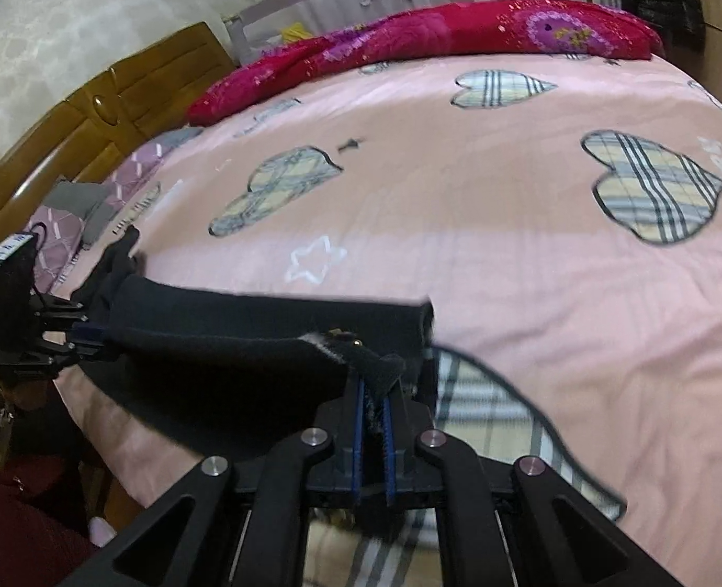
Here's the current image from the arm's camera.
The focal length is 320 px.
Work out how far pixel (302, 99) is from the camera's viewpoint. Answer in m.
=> 0.701
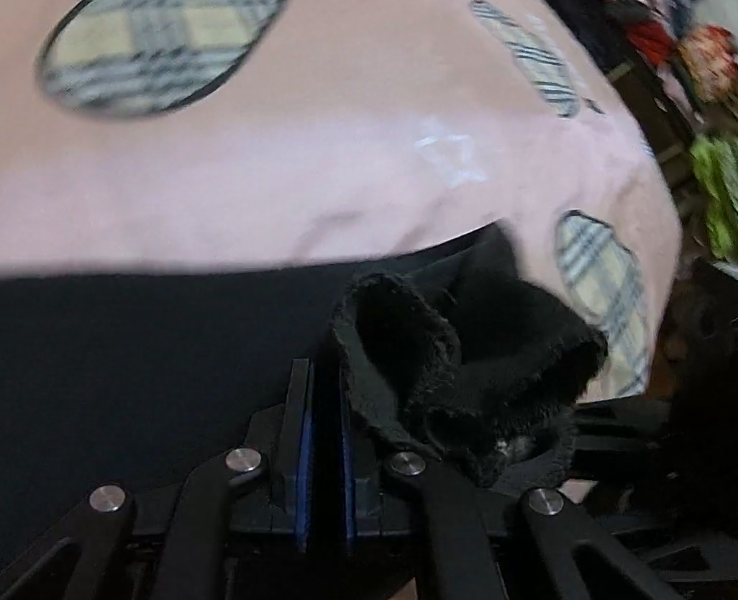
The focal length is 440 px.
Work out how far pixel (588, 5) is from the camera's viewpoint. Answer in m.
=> 1.404
